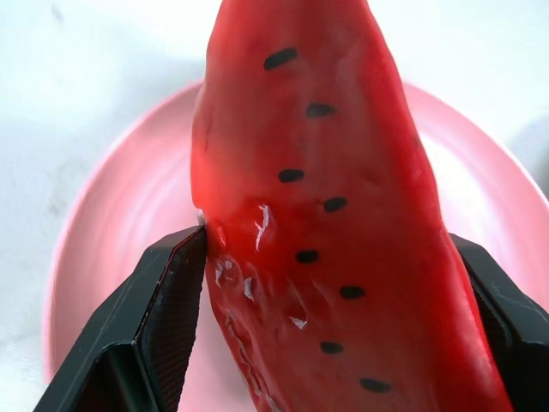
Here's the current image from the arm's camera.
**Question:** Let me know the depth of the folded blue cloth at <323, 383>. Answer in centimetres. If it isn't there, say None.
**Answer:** None

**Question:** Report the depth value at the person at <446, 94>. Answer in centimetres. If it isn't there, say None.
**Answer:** None

